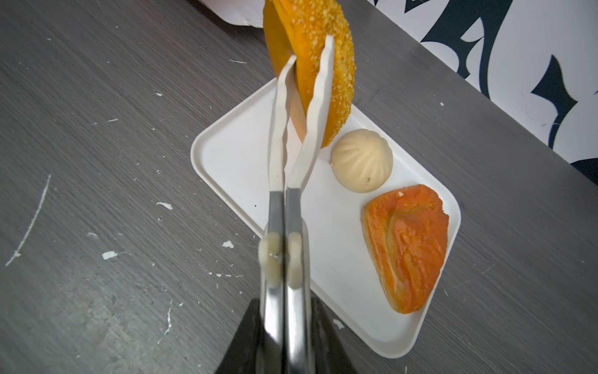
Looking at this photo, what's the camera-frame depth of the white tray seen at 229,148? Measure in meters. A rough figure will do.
0.25
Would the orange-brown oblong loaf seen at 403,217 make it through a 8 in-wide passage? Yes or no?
Yes.
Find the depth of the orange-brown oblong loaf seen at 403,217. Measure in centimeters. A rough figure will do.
22
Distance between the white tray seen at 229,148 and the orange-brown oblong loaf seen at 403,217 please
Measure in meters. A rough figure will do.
0.21
